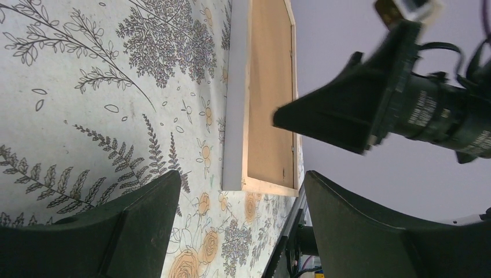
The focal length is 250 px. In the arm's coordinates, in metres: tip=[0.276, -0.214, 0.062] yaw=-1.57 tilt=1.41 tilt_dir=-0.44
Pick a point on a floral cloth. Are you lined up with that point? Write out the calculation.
Floral cloth: at (114, 63)
Spot straight below the gripper: (166, 175)
Gap right in the picture ~ -0.052 m
Gap up in the picture ~ 0.054 m
Picture right, in the arm's axes = (cos(yaw), sin(yaw)) = (cos(-1.57), sin(-1.57)) = (0.001, -1.000)
Picture up, in the arm's axes = (-sin(yaw), cos(yaw)) = (1.000, 0.001)
Move = gap right * picture right + gap up * picture up = -0.052 * (0.001, -1.000) + 0.054 * (1.000, 0.001) = (0.054, 0.052) m
New position = tip + move = (0.276, -0.214) + (0.054, 0.052) = (0.330, -0.162) m
Length of the move = sqrt(0.054**2 + 0.052**2) = 0.075 m
Lined up (within 0.02 m)? 0.075 >= 0.02, so no
